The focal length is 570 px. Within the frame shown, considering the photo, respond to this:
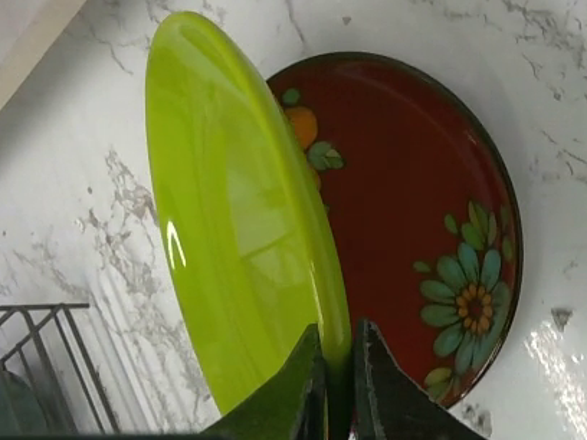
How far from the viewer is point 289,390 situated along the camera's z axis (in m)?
0.095

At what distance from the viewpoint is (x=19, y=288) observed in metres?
0.440

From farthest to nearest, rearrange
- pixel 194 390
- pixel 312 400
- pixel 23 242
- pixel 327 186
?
pixel 23 242
pixel 194 390
pixel 327 186
pixel 312 400

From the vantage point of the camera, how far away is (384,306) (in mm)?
235

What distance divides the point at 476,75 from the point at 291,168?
4.74 inches

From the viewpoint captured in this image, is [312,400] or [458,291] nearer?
[312,400]

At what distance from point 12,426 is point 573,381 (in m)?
0.343

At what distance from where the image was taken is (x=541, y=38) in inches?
7.81

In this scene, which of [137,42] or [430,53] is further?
[137,42]

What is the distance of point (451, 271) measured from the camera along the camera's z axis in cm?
21.6

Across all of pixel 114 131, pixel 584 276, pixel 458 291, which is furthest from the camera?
pixel 114 131

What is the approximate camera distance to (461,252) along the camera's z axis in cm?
21.2

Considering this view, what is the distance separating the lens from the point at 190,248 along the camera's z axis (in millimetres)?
233

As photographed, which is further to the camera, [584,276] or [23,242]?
[23,242]

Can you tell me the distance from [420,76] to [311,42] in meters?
0.073

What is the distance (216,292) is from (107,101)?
18.2 cm

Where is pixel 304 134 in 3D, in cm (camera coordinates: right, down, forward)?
(0.5, -3.8, 25.5)

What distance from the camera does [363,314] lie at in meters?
0.242

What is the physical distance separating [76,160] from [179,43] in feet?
0.730

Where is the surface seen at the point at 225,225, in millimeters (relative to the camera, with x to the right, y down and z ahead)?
(-25, 2, 214)

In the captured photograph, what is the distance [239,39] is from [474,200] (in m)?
0.148

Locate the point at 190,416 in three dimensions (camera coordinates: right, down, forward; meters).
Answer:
(-0.060, 0.115, 0.330)

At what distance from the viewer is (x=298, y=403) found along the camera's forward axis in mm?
89
